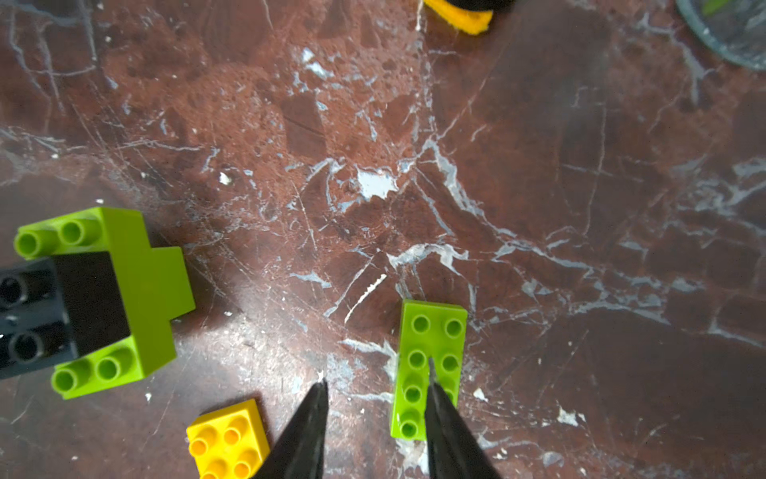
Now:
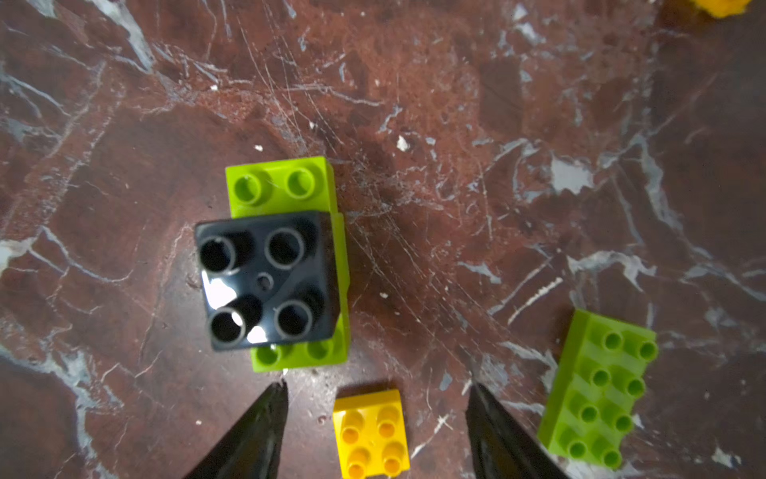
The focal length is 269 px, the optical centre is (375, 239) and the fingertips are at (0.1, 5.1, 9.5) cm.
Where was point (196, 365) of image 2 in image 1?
[65, 403]
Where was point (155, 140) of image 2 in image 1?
[8, 209]
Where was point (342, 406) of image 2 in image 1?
[197, 422]
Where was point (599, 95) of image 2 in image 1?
[388, 112]
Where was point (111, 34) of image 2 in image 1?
out of view
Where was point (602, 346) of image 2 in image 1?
[413, 330]
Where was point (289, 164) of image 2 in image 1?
[69, 217]
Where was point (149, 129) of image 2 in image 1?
[3, 199]
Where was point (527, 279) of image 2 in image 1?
[354, 279]
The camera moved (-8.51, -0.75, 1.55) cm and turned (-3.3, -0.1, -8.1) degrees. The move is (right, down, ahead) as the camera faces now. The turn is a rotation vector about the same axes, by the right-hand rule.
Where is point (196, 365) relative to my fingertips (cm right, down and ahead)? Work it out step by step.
In image 1: (65, 403)
Lens distortion: small
Corrected for the turn = (65, 403) rotated by (3.3, 0.1, 8.1) degrees = (56, 339)
Disparity in x = 56 − 196 = -140 px
Pixels from centre = 56 − 375 = -319 px
Depth = (focal length × move right − pixels from centre × move ahead) / disparity = (269 × (-8.51) − (-319) × 1.55) / (-140) = (-2289.19 − (-494.45)) / (-140) = -1794.74 / (-140) = 12.8 cm
Right of the camera ≈ -8.5 cm
Down from the camera ≈ 5.6 cm
From the fingertips = (right, down, depth) − fingertips = (-8.5, 5.6, 12.8) − (0.1, 5.1, 9.5) = (-8.6, 0.5, 3.3) cm
Between the fingers? no
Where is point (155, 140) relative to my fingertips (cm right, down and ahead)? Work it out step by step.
In image 1: (8, 209)
Lens distortion: small
Corrected for the turn = (8, 209) rotated by (3.3, 0.1, 8.1) degrees = (13, 141)
Disparity in x = 13 − 155 = -142 px
Pixels from centre = 13 − 375 = -362 px
Depth = (focal length × move right − pixels from centre × move ahead) / disparity = (269 × (-8.51) − (-362) × 1.55) / (-142) = (-2289.19 − (-561.1)) / (-142) = -1728.09 / (-142) = 12.2 cm
Right of the camera ≈ -10.0 cm
Down from the camera ≈ -4.2 cm
From the fingertips = (right, down, depth) − fingertips = (-10.0, -4.2, 12.2) − (0.1, 5.1, 9.5) = (-10.1, -9.3, 2.7) cm
Between the fingers? no
